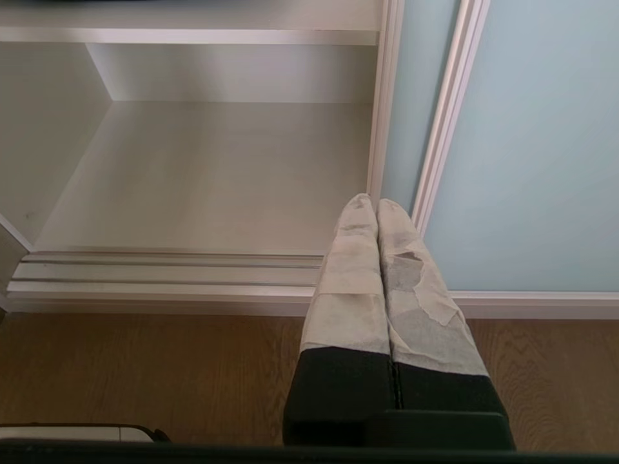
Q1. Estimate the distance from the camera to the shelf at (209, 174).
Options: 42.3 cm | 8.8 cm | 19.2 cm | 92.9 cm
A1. 92.9 cm

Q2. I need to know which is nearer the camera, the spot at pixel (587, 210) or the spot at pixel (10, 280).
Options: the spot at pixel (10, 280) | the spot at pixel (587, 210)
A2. the spot at pixel (587, 210)

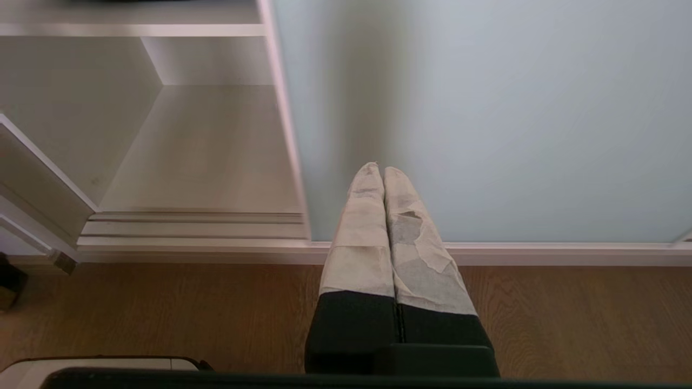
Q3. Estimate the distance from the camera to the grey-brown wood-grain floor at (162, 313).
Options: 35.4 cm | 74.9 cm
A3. 74.9 cm

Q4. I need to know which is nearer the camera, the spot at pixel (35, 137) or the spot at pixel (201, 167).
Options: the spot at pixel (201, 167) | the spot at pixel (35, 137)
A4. the spot at pixel (35, 137)

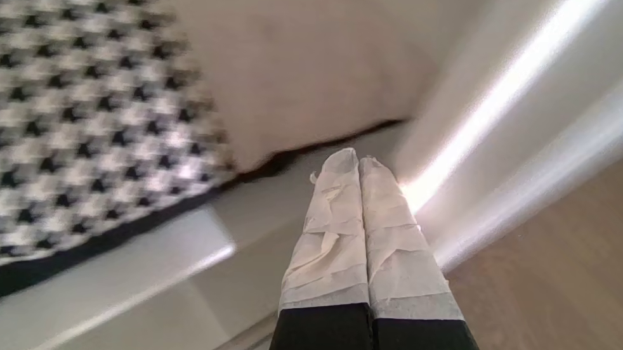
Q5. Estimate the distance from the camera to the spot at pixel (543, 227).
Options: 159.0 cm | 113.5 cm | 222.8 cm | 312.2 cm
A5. 113.5 cm

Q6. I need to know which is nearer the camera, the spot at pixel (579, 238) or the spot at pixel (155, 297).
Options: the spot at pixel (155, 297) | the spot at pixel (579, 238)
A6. the spot at pixel (155, 297)

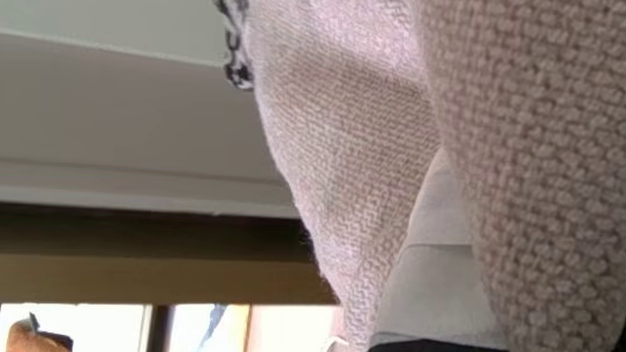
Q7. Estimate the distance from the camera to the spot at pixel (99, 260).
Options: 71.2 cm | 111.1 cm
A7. 71.2 cm

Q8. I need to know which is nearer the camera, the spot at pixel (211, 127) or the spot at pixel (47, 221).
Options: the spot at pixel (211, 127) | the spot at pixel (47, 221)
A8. the spot at pixel (211, 127)

